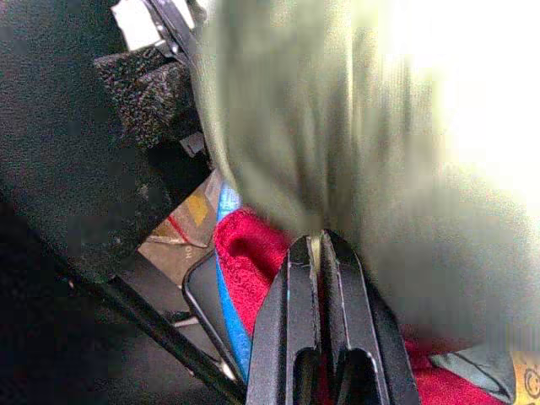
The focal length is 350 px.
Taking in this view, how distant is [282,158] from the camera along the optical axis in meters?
0.10

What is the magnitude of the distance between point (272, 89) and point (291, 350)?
7.0 cm

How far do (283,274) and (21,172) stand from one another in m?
0.23

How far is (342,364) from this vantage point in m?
0.07

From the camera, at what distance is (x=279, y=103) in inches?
4.04

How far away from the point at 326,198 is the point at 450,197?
0.128ft

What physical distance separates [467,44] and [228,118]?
6.2 centimetres

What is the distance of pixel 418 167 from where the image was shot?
7.5 cm

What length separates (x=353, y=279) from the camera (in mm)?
80

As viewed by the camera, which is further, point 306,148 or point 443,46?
point 306,148

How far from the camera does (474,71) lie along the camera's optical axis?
7.0 cm

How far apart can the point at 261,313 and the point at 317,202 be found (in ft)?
0.13

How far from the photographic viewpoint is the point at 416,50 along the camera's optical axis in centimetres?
7.6

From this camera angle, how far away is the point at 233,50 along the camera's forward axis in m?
0.09

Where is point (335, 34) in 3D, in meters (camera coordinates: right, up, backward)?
(0.015, 0.040, -0.082)

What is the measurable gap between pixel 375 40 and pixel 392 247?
0.154 feet

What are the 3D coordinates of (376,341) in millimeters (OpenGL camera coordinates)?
(21, -28, -69)

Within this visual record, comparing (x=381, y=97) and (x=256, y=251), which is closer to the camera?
(x=381, y=97)

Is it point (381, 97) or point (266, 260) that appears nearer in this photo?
point (381, 97)

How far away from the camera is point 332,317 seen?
0.08m

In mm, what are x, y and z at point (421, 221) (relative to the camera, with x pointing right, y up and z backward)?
(33, -5, -78)
